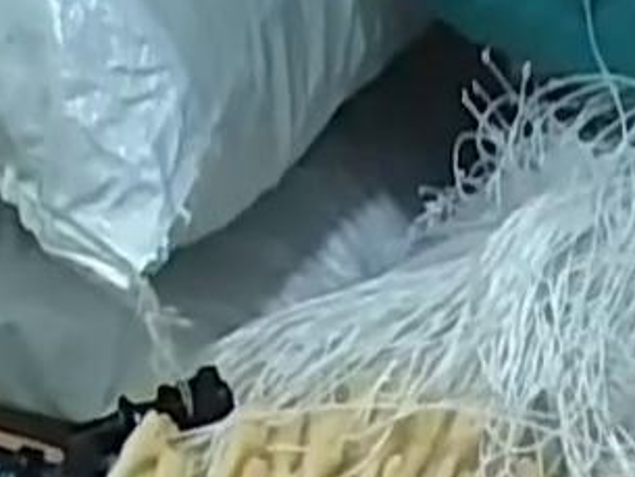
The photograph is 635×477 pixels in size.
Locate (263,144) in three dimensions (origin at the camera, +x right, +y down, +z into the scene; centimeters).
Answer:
(-2.3, -4.0, 59.8)

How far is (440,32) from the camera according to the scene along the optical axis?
725 mm

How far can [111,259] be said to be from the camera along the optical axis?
50.3 cm

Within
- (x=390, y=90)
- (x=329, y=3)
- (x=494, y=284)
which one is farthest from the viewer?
(x=390, y=90)

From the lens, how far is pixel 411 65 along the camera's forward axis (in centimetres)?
76.0

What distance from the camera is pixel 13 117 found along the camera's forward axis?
0.528m

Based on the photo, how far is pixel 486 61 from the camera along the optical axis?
68.5cm

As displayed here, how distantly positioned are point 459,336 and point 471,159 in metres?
0.195

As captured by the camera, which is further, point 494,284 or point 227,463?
point 494,284

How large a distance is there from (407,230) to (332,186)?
0.054m

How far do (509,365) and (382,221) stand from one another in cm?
20.2

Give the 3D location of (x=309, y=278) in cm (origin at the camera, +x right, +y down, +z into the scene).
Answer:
(-0.4, 2.0, 70.1)

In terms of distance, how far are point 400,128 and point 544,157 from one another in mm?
141

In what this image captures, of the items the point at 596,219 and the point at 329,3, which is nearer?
the point at 596,219

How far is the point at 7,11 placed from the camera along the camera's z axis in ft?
1.738

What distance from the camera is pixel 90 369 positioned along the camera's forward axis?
678 mm

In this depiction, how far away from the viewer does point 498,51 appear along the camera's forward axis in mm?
683

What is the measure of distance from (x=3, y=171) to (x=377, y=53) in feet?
0.794

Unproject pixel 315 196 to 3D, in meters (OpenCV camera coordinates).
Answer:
(-0.001, -0.022, 0.745)

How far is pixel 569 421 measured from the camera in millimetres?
524

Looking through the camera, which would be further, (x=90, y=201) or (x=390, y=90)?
(x=390, y=90)

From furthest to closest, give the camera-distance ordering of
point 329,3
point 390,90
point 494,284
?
point 390,90
point 329,3
point 494,284

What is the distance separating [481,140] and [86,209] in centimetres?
25.7
